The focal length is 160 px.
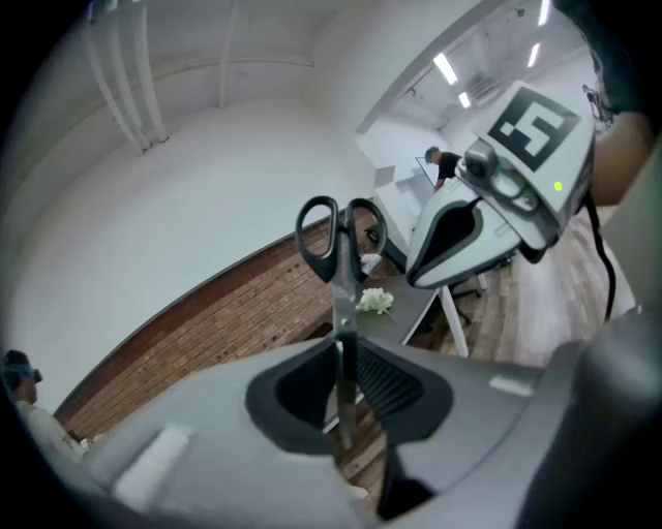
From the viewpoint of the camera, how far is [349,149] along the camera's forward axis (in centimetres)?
145.6

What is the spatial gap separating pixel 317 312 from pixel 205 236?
3.224 feet

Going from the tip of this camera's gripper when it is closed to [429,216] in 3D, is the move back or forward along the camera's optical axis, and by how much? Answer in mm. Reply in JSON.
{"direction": "forward", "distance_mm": 36}

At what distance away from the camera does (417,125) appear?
300.2 centimetres

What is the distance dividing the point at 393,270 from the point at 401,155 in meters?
1.944

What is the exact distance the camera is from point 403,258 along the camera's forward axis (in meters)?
1.394

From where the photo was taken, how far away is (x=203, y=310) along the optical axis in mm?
841

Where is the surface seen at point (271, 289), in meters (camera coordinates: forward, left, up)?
(1.092, 0.493, -0.206)

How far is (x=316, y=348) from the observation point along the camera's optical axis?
0.086 m

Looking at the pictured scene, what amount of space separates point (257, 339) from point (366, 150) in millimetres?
1958

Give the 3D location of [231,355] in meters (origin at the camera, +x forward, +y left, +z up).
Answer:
(0.863, 0.745, -0.657)

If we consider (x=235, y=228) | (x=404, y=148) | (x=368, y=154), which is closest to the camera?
(x=235, y=228)

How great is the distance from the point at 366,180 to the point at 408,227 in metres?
0.695

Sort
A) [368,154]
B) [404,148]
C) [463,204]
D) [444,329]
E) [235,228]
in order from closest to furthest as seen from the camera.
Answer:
[463,204], [235,228], [444,329], [368,154], [404,148]

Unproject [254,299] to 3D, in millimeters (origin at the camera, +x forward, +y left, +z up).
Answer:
(1026, 597, -267)

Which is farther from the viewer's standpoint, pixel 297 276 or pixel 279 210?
pixel 297 276

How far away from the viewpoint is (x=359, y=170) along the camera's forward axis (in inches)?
59.97

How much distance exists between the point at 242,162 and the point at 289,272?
0.965 m

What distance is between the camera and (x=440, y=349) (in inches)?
41.41

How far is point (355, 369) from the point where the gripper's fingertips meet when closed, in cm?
2.7

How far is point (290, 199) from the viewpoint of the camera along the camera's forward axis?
114.0cm

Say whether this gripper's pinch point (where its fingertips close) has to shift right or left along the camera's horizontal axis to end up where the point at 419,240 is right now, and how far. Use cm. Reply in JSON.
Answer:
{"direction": "right", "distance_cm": 7.7}

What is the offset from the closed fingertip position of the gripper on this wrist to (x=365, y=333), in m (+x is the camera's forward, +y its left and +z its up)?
(0.574, -0.121, -0.280)

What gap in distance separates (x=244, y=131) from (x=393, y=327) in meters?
1.855

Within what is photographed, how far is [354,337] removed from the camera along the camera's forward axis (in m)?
0.101

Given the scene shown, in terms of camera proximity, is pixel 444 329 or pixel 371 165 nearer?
pixel 444 329

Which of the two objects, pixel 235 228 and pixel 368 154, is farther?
pixel 368 154
